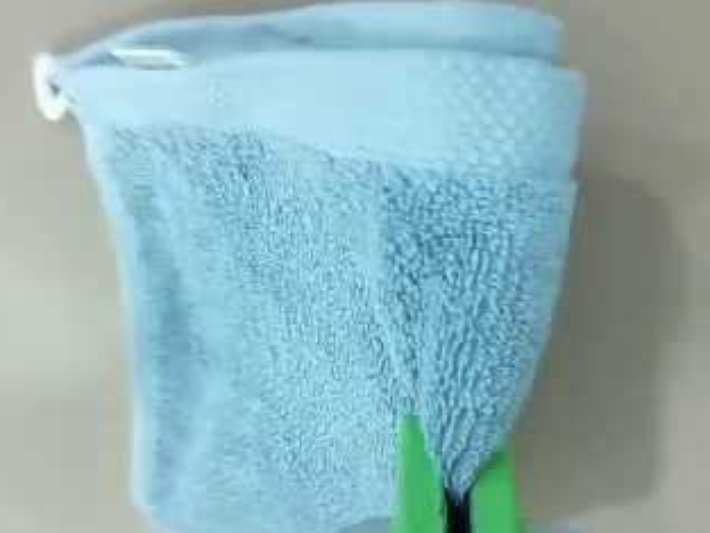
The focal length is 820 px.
more remote of the point at (613,191) and the point at (85,243) ... point at (85,243)
more remote of the point at (209,529) and the point at (654,286) ... point at (209,529)
more remote of the point at (670,327) and the point at (541,164) ... point at (670,327)
the point at (116,73) z-depth (cm) ... 23
Distance (the point at (116,73), the point at (654,286)) (cm) ... 16
